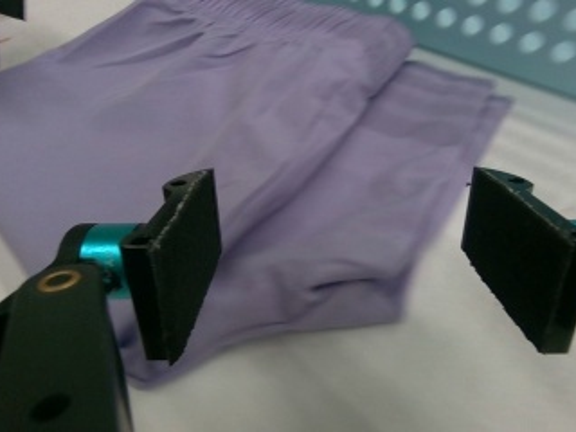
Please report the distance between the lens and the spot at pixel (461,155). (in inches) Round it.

7in.

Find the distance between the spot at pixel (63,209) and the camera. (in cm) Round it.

18cm.

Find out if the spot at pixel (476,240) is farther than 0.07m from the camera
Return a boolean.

True

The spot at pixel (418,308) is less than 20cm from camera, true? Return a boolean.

True

